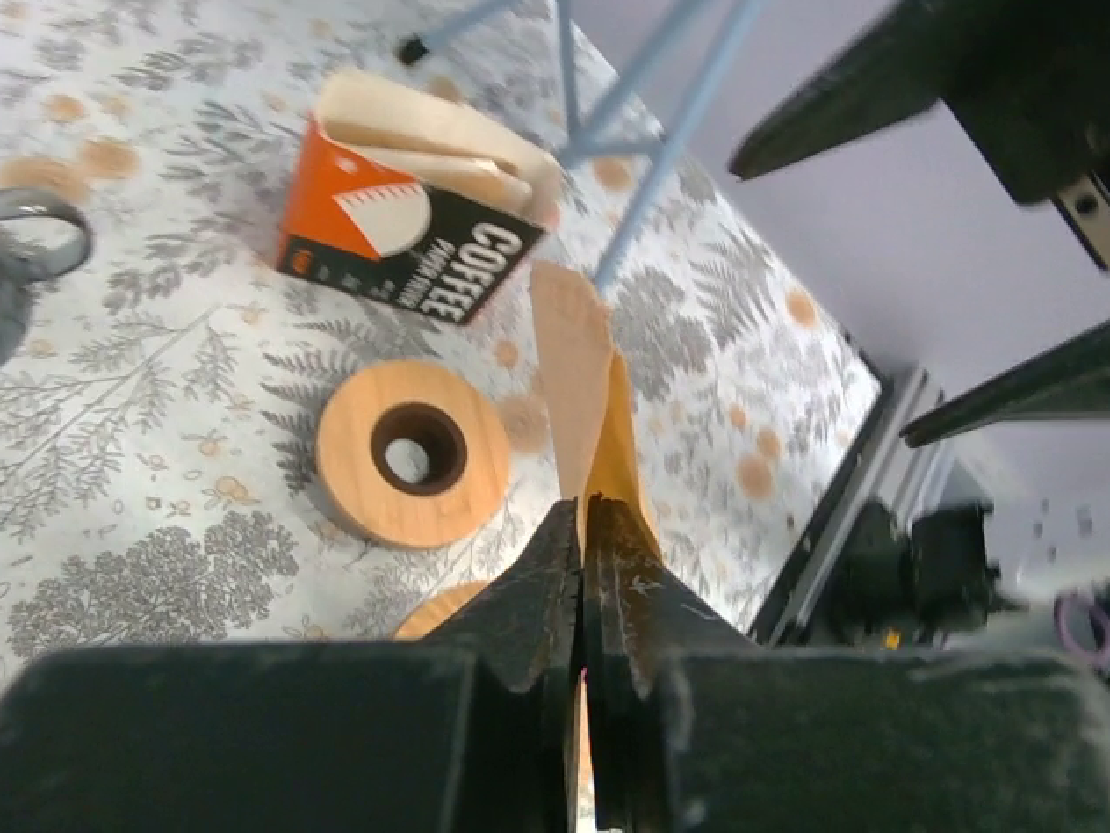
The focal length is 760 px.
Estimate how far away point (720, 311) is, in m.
0.702
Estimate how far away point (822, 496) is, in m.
0.687
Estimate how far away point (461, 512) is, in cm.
46.3
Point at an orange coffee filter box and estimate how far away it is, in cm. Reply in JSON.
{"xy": [424, 199], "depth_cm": 42.2}
